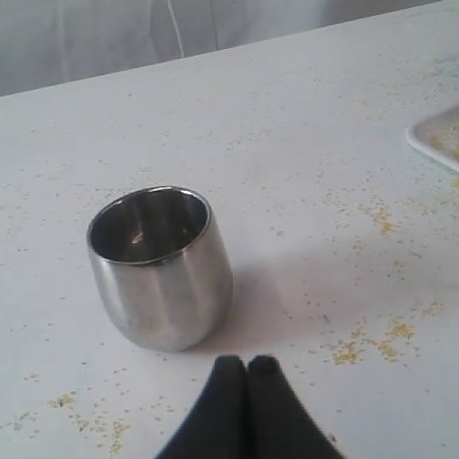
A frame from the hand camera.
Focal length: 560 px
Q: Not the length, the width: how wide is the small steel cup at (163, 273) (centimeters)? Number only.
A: 6.8
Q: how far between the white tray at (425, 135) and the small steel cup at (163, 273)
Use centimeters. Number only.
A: 29.1
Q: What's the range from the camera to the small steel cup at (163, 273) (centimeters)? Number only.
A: 27.1
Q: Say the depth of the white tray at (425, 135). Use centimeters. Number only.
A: 46.4
